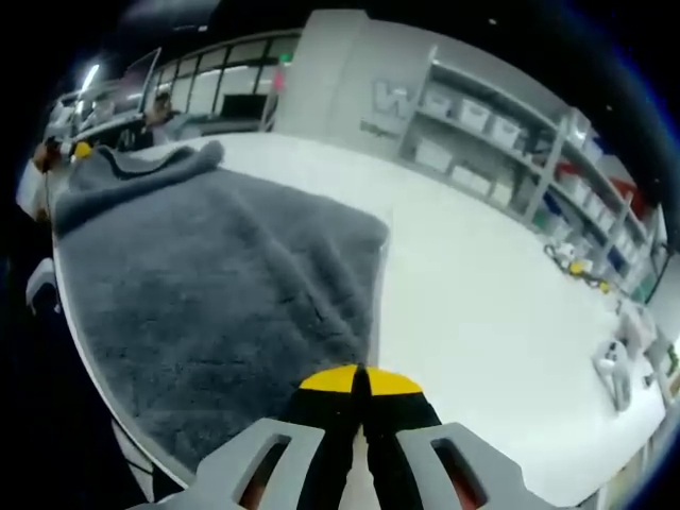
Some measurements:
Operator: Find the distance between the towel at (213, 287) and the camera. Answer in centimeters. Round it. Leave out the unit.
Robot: 13
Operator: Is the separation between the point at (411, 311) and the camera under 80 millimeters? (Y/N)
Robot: N
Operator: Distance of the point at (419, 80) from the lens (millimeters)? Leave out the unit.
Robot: 1952
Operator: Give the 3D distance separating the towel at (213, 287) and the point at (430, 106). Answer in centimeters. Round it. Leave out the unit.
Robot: 241
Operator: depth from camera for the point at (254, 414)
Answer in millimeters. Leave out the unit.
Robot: 78
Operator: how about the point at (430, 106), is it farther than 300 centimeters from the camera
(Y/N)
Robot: N
